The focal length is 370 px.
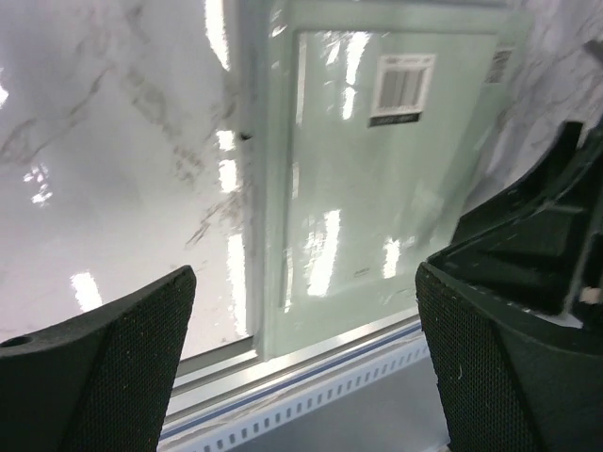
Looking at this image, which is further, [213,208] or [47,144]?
[213,208]

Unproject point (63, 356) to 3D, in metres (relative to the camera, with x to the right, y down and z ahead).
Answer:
(-0.048, 0.025, 0.071)

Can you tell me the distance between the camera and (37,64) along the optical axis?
0.126 m

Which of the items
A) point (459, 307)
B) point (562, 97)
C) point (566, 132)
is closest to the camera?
point (459, 307)

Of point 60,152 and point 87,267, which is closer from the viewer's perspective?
point 60,152

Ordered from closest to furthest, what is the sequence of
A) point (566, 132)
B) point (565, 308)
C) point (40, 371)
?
point (40, 371)
point (565, 308)
point (566, 132)

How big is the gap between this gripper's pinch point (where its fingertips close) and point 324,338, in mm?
138

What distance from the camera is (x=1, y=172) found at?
13.9 centimetres

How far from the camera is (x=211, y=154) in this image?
17.3 cm

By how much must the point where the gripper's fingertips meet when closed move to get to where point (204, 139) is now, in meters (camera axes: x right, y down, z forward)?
(-0.045, -0.058, 0.018)

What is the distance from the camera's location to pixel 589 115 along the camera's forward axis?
30.4 centimetres

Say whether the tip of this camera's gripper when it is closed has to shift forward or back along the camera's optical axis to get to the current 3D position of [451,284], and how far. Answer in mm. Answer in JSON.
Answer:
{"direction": "back", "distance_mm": 32}

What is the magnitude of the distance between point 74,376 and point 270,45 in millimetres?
130

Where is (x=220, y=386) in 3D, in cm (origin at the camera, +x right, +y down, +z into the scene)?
(-6.5, 11.9, 27.3)

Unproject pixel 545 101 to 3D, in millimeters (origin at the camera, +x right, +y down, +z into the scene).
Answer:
(175, -92, 267)

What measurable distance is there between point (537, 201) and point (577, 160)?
2.7 cm

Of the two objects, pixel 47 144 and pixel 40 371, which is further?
pixel 47 144

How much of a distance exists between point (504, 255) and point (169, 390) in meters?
0.190

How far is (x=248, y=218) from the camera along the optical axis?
203 mm

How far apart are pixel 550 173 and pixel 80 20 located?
0.910ft

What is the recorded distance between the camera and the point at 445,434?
65.9cm

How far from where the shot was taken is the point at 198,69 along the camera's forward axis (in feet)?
0.493

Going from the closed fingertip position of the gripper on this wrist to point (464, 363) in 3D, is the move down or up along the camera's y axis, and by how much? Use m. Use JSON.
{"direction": "down", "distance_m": 0.020}

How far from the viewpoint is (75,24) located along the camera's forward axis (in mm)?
125

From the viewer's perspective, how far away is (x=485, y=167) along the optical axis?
277mm

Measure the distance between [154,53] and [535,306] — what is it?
0.759 ft

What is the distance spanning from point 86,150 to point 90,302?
0.083m
